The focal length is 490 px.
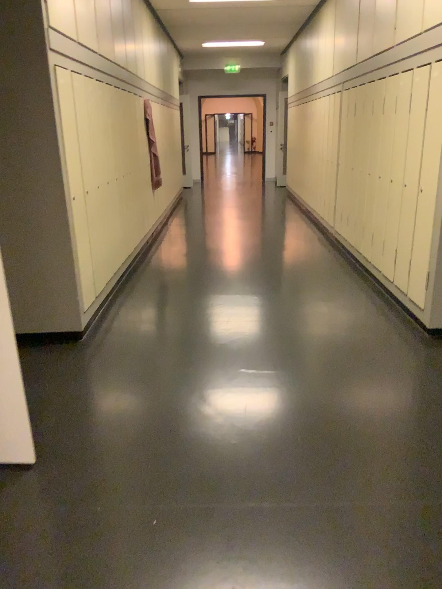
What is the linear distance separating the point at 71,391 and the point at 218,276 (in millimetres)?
2250

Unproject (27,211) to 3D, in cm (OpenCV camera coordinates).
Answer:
(-123, -49, 311)

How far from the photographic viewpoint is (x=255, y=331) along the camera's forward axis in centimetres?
347

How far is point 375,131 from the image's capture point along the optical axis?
4293 mm

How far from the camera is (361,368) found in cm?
293

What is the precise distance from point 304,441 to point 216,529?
65cm

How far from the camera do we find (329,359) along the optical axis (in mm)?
3051

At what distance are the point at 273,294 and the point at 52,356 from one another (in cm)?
189

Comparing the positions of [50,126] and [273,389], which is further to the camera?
[50,126]

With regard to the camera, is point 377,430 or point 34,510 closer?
point 34,510

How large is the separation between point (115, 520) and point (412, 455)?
129 centimetres

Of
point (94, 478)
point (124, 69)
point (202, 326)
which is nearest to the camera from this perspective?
point (94, 478)

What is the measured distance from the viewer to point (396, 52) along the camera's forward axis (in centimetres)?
366

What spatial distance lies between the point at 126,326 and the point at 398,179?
7.66 feet

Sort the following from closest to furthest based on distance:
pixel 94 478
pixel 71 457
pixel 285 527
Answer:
pixel 285 527 → pixel 94 478 → pixel 71 457

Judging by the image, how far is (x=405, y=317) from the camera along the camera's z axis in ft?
11.9

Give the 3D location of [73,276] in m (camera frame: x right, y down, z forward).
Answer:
(-0.98, -0.08, 3.27)

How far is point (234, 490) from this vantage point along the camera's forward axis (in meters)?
1.96

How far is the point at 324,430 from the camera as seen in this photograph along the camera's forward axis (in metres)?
2.34

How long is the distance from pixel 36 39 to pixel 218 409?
2.32 m

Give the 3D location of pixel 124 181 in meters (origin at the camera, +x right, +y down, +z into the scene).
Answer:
(-0.93, -1.03, 4.73)

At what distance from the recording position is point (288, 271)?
15.8ft
